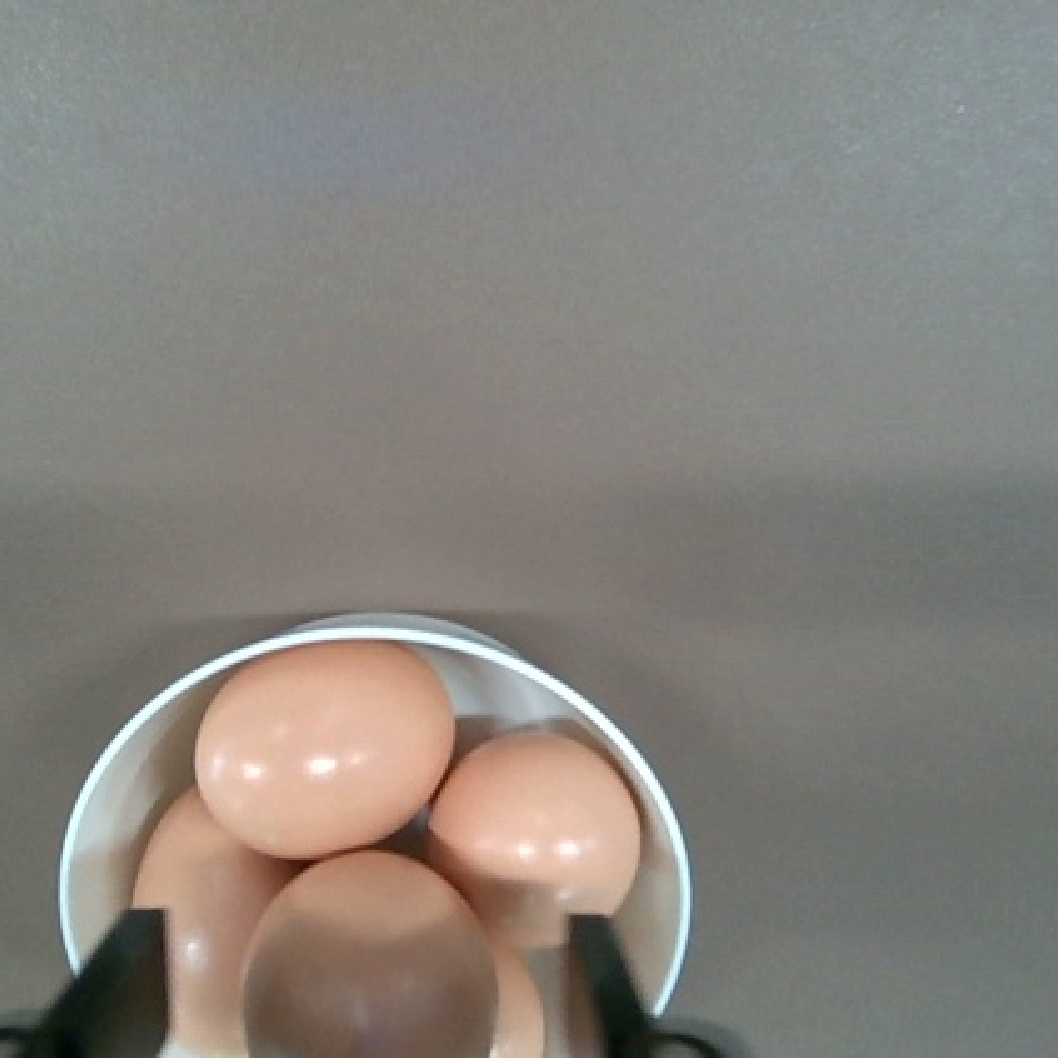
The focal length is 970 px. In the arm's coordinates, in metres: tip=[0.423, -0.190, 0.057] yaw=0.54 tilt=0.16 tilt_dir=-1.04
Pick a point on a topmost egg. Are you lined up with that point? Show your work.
Topmost egg: pixel (371, 1001)
Going straight down, the gripper lands at: (373, 956)
Offset right in the picture ≈ 0.000 m
Offset up in the picture ≈ -0.001 m
Picture right, in the arm's axes = (cos(yaw), sin(yaw)) = (cos(0.54), sin(0.54)) = (0.858, 0.514)
Picture up, in the arm's axes = (-sin(yaw), cos(yaw)) = (-0.514, 0.858)
Move = offset right * picture right + offset up * picture up = 0.000 * (0.858, 0.514) + (-0.001) * (-0.514, 0.858) = (0.001, -0.001) m
Goal = tip + move = (0.423, -0.190) + (0.001, -0.001) = (0.424, -0.191) m
Distance to move = sqrt(0.001^2 + (-0.001)^2) = 0.001 m
Lined up (within 0.02 m)? 0.001 < 0.02, so yes
